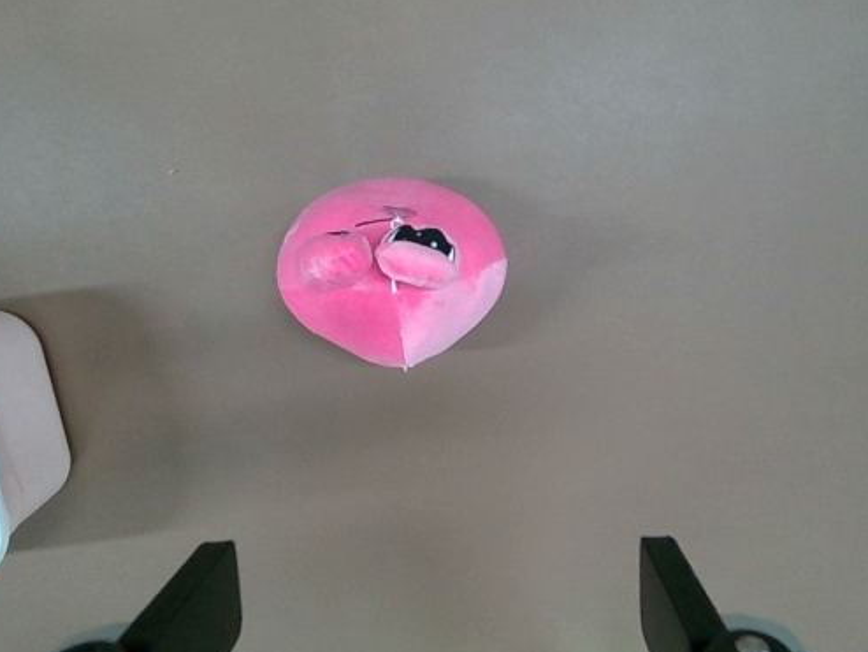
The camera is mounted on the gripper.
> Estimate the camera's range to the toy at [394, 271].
Looking through the camera, the toy at [394, 271] is about 466 mm away.
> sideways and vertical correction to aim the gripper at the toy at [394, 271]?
To point right at the toy at [394, 271], I need to shift 49 mm left and 45 mm up.
